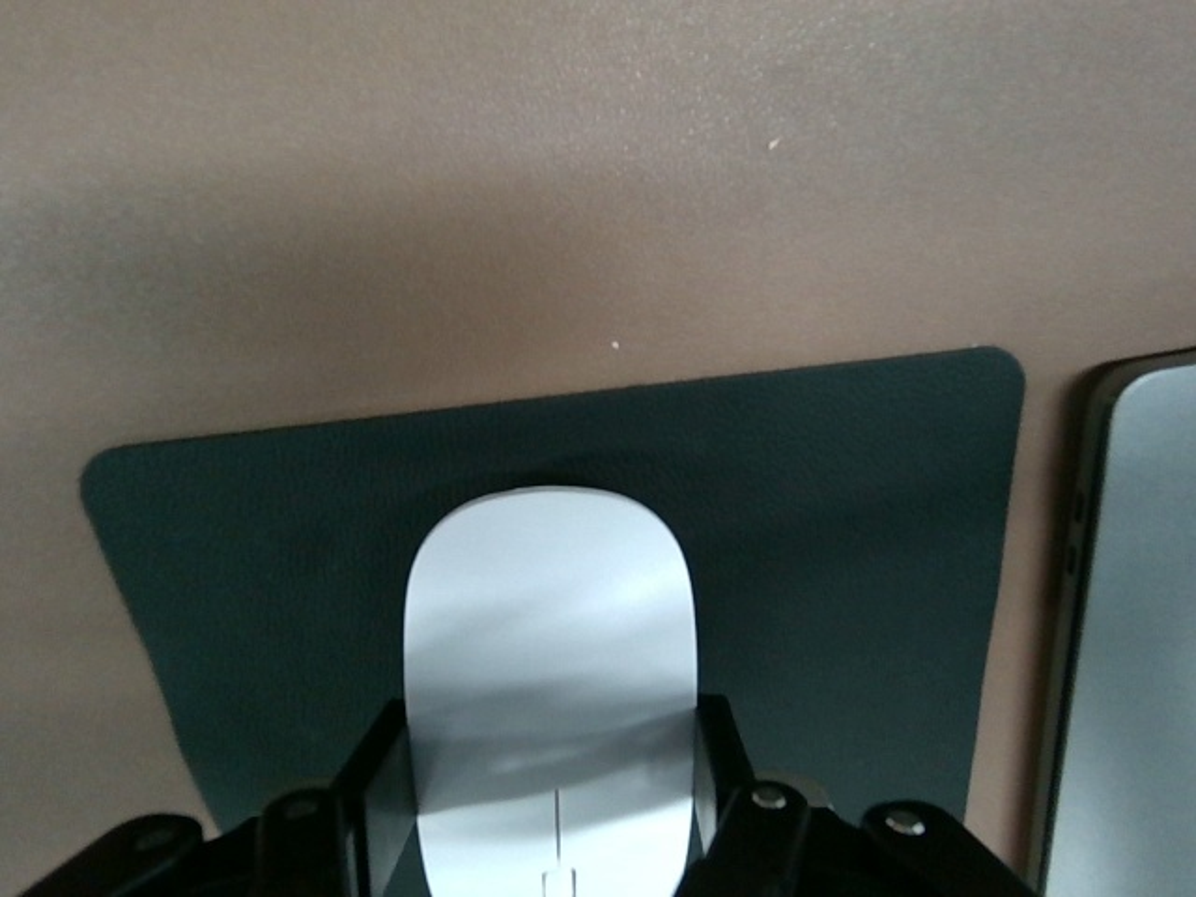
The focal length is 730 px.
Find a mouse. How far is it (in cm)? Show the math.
Location: (554, 653)
Edges: (404, 692), (696, 692)
Span in the image = 696 - 404 = 292 px
True span ≈ 6.0 cm
Depth = focal length × true span / span in the image = 730 × 6.0 / 292 = 15.0 cm
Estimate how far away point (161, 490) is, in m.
0.153
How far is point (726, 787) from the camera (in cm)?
12.0
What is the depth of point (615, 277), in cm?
14.7
